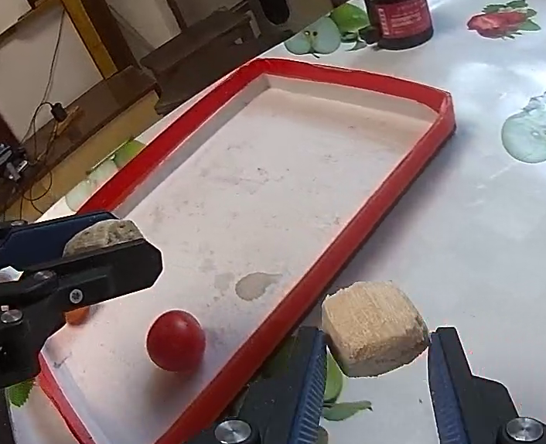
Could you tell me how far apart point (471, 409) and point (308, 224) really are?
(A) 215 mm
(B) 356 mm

A

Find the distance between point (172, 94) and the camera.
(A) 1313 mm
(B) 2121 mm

A

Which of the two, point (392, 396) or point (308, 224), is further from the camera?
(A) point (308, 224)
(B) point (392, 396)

A

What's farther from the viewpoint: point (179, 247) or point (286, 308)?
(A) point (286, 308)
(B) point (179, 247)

B

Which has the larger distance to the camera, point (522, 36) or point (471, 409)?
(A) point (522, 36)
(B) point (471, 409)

A

